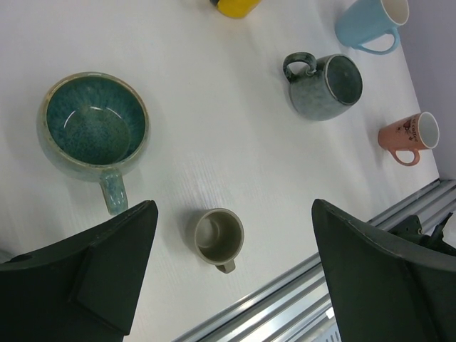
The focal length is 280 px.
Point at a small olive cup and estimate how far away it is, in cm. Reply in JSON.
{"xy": [219, 236], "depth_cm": 37.2}
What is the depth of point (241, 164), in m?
0.41
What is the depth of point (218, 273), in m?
0.38
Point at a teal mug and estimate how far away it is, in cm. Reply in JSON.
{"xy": [94, 128], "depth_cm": 31.9}
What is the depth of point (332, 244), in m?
0.12
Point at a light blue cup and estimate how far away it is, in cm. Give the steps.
Position in the image: (370, 23)
Edge pixels: (335, 27), (398, 27)
Size in pixels = 398 - 335 = 63 px
True size ≈ 11.3 cm
Depth = focal length * true size / size in pixels = 280 * 11.3 / 63 = 50.2 cm
